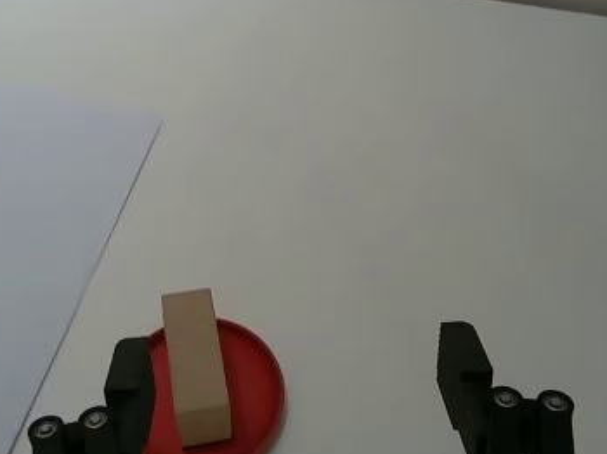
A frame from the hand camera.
How far away does the spot at pixel (531,56) sit from the point where this was shot (m)? Round it. Tell me briefly.
Looks like 0.38 m.
How far away does the spot at pixel (564,378) sit from the point where this was shot (m)? Round it. Tell me briefly.
Looks like 0.28 m.
How far away does the spot at pixel (35,11) sit from the point where this was shot (m)? Round it. Tell me briefly.
Looks like 0.39 m.
How far away does the spot at pixel (165,103) sit from the point where this was shot (m)? Round it. Tell me briefly.
Looks like 0.35 m.
How far away does the spot at pixel (156,291) sit from the point where this was shot (m)? Round it. Tell me briefly.
Looks like 0.29 m.
How far away does the spot at pixel (118,257) sit from the point where this was shot (m)? Round it. Tell me briefly.
Looks like 0.30 m.
The spot at pixel (2,16) closer than 0.72 m to the lens?
yes
